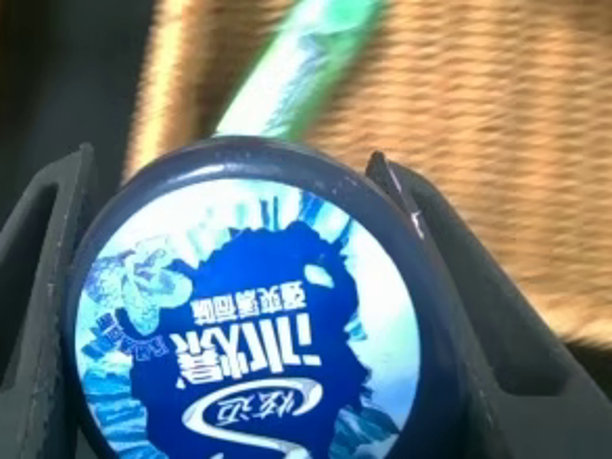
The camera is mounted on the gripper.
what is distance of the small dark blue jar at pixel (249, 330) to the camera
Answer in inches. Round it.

3 inches

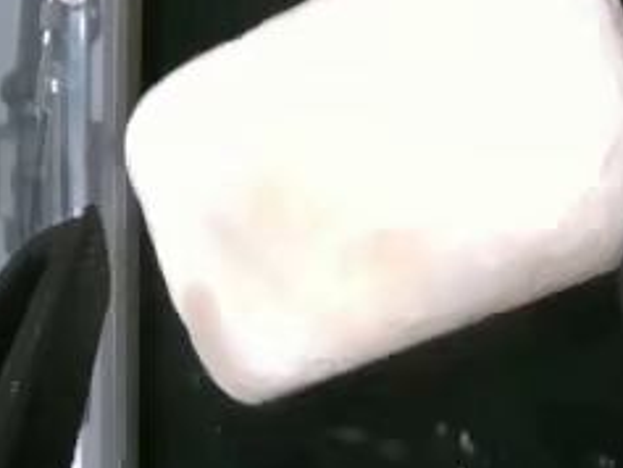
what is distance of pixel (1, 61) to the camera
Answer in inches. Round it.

7 inches

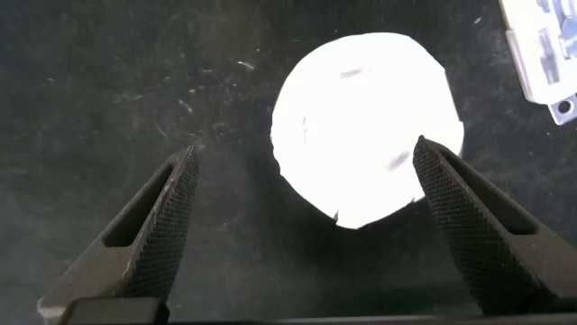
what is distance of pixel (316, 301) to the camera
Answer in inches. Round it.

9 inches

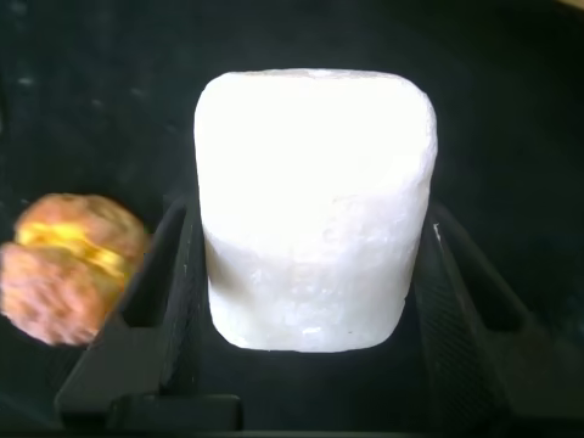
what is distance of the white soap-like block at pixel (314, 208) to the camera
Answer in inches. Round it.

4 inches

